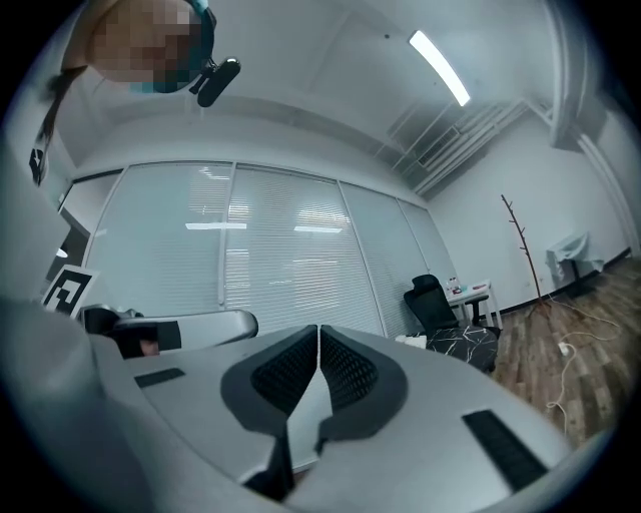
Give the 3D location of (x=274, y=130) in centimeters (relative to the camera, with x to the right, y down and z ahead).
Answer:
(-61.0, -158.3, 159.9)

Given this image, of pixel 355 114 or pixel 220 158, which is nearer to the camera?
pixel 220 158

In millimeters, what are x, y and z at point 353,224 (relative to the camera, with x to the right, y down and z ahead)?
(304, -273, 1451)

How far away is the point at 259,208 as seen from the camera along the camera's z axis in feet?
3.628

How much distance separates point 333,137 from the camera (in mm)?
2084

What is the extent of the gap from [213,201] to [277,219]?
1.676 ft

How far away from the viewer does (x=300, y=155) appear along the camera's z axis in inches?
61.31

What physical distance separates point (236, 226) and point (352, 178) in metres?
1.467

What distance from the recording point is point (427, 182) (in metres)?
2.384

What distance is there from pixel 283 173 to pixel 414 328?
1.987 meters

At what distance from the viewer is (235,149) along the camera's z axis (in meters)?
1.216

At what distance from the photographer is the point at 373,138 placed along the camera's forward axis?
2153mm

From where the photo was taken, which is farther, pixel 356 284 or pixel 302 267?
pixel 356 284

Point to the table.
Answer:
[464,342]

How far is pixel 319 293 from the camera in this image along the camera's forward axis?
1033 millimetres

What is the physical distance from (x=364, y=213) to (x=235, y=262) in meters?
1.335

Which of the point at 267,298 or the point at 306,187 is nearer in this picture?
the point at 267,298

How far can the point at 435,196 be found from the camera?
257.4 cm
